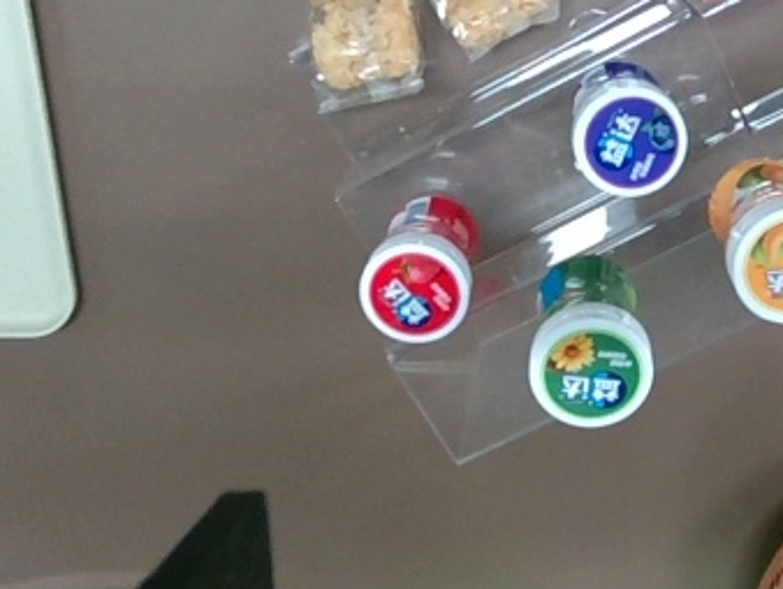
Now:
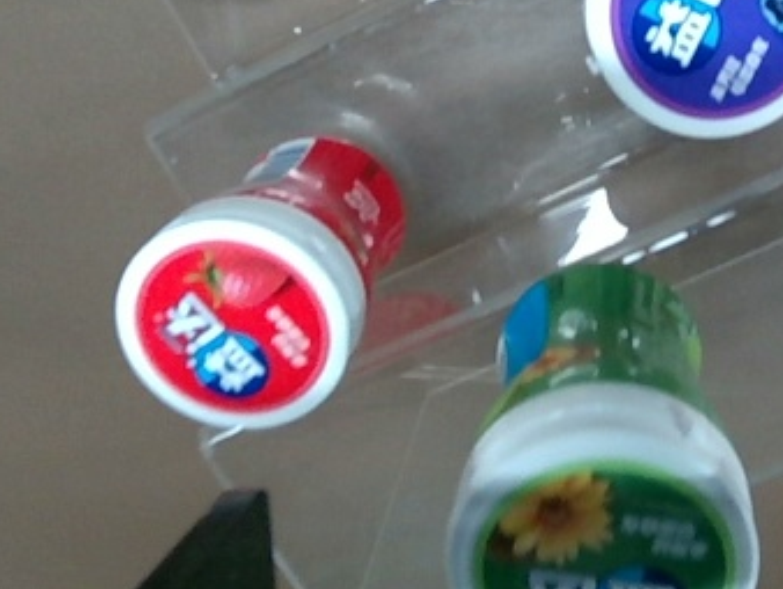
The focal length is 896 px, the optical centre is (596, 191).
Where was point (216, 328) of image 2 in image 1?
[407, 294]
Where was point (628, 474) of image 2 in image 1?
[599, 334]
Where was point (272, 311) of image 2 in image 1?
[433, 284]
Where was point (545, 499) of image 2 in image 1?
[567, 346]
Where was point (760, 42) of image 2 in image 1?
[651, 155]
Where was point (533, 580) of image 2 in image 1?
[564, 380]
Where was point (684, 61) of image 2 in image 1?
[618, 164]
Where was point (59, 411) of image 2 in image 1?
[248, 367]
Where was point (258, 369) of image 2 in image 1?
[426, 313]
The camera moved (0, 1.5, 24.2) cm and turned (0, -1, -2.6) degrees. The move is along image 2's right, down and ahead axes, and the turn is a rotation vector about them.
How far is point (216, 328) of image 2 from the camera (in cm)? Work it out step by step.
In image 1: (407, 294)
Lens distortion: small
With the camera's turn undone = (407, 294) rotated by (0, 1, 2.6) degrees = (419, 285)
Disparity in x = 419 - 216 = 203 px
Pixels from centre = 419 - 596 = -177 px
Depth = (focal length * move right - pixels from centre * move ahead) / disparity = (896 * 0 - (-177) * 24.2) / 203 = (0 - (-4283.4)) / 203 = 4283.4 / 203 = 21.1 cm
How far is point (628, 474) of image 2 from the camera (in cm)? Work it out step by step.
In image 1: (599, 334)
Lens distortion: small
With the camera's turn undone = (599, 334) rotated by (0, 1, 2.6) degrees = (608, 334)
Disparity in y = 334 - 474 = -140 px
Pixels from centre = 334 - 191 = 143 px
Depth = (focal length * move down - pixels from centre * move ahead) / disparity = (896 * 1.5 - 143 * 24.2) / (-140) = (1344 - 3460.6) / (-140) = -2116.6 / (-140) = 15.1 cm
